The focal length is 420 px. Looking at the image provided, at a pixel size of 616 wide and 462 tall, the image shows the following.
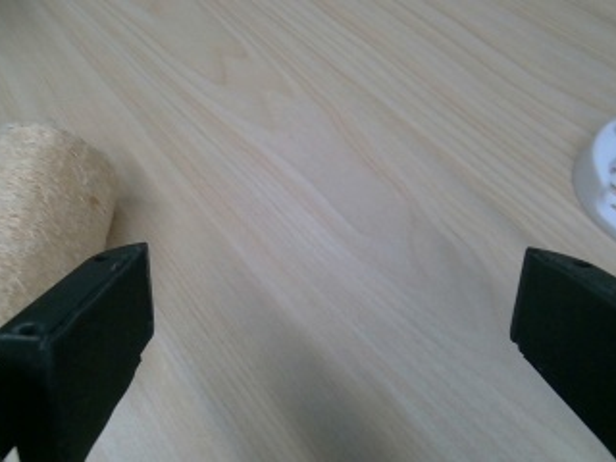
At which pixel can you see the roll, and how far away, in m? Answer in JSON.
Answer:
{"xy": [8, 251], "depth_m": 0.120}

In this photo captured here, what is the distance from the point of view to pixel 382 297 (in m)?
0.164

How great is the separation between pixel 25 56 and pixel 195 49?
9.6cm

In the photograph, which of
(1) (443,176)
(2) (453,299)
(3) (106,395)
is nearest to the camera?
(3) (106,395)

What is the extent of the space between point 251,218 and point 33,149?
0.084 metres

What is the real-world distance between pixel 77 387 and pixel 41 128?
0.385 ft

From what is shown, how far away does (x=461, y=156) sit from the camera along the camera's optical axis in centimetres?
19.7

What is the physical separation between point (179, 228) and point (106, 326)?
0.111m

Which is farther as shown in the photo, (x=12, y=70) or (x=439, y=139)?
(x=12, y=70)

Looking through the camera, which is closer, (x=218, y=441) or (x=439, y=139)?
(x=218, y=441)

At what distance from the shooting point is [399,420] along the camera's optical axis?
14.3 cm

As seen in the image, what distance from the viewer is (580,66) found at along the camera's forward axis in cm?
22.8

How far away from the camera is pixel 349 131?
8.02 inches

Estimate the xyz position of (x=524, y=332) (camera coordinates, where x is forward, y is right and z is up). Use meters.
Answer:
(0.091, 0.046, -0.022)

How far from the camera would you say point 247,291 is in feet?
0.537

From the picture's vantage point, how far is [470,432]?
142 millimetres

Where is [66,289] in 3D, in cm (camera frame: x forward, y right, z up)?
(6.7, -4.0, -1.0)

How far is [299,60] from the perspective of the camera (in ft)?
0.748
